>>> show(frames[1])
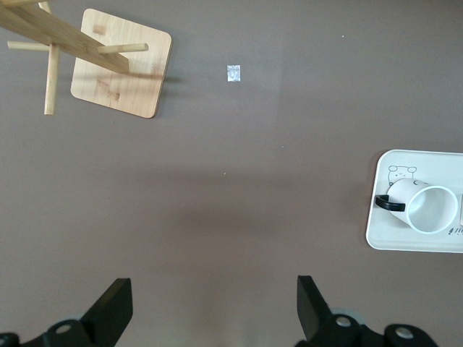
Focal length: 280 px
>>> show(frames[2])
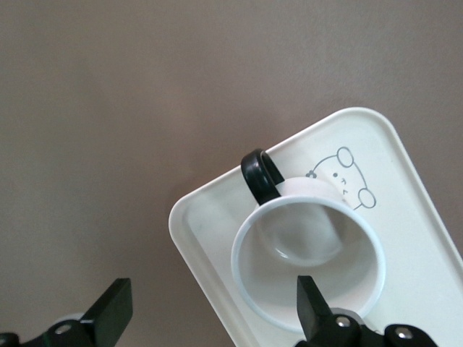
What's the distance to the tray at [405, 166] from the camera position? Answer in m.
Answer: 0.230 meters.
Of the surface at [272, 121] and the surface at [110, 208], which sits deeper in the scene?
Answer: The surface at [110, 208].
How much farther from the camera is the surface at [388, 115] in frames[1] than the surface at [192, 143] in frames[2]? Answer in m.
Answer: 0.291 meters.
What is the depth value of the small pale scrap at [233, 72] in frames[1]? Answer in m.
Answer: 0.533 meters.
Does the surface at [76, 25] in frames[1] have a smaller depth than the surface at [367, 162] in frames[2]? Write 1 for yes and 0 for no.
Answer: 0
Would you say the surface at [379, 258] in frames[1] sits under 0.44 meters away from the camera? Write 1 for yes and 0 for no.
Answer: 0
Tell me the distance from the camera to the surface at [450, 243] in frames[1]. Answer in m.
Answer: 0.614 meters.
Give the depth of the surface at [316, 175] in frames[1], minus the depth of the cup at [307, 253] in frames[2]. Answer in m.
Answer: 0.318 meters.
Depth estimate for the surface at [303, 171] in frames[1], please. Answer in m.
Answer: 0.576 meters.
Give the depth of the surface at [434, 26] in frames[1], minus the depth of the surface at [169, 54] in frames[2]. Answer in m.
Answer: 0.270 meters.
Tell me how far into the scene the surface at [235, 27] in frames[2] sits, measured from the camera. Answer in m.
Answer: 0.239 meters.
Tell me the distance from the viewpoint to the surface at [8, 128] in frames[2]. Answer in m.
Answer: 0.302 meters.
